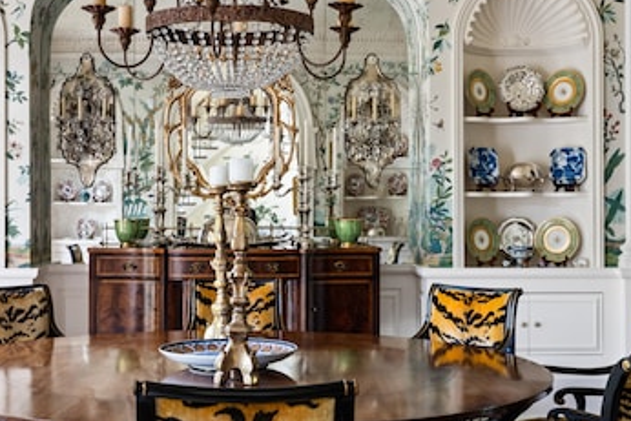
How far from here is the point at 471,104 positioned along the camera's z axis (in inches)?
228

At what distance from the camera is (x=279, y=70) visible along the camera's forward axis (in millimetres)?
3709

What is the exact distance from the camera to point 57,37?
5.96 m

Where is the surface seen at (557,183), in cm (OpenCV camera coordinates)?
(138, -16, 578)

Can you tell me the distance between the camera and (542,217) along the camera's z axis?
19.2ft

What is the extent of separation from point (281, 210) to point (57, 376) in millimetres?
3206

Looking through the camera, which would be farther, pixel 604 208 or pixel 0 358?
pixel 604 208

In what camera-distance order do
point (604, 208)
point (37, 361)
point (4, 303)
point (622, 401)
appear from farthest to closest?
point (604, 208) → point (4, 303) → point (37, 361) → point (622, 401)

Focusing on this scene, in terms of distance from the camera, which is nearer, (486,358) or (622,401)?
(622,401)

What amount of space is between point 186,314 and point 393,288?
4.05 ft

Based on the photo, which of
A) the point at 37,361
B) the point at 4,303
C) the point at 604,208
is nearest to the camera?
the point at 37,361

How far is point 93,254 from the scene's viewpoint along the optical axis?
547cm

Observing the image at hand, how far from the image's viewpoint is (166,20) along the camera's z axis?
331cm

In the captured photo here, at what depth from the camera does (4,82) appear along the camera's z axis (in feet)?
17.6

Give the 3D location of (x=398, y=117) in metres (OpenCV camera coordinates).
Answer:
(0.50, -0.57, 6.06)

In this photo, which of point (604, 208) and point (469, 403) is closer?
point (469, 403)

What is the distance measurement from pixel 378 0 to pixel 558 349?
7.55ft

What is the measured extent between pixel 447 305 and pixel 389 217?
1900 mm

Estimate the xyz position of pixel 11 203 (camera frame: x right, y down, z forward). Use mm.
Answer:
(-1683, -39, 5389)

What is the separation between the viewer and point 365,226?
19.8ft

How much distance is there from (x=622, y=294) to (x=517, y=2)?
1744mm

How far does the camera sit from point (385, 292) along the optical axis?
232 inches

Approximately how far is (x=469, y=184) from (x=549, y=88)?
2.37 ft
